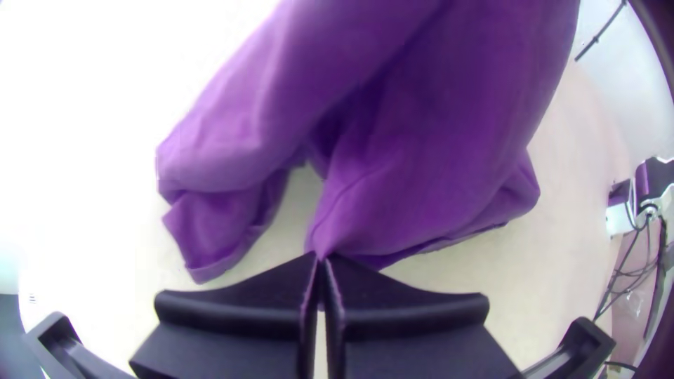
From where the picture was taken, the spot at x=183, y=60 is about 245 mm away.
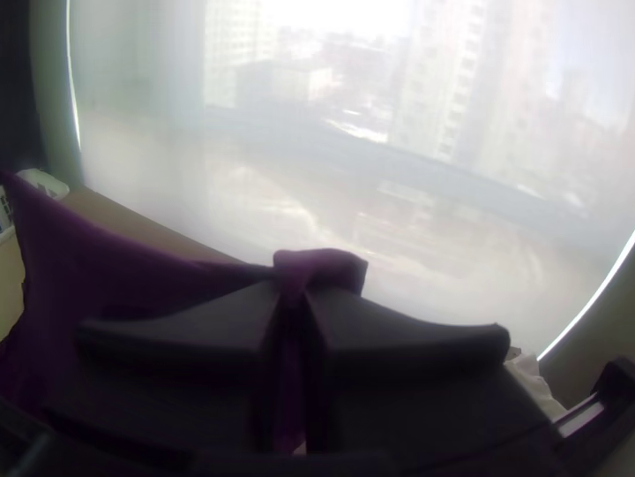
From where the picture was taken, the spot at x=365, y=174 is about 632 mm away.
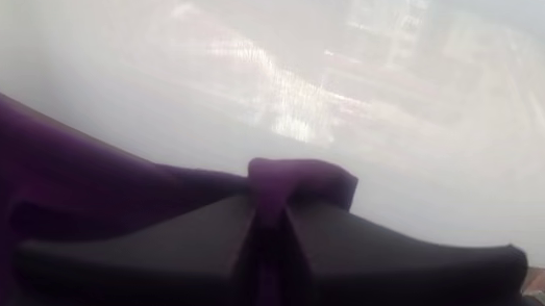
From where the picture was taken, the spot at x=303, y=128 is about 523 mm away.
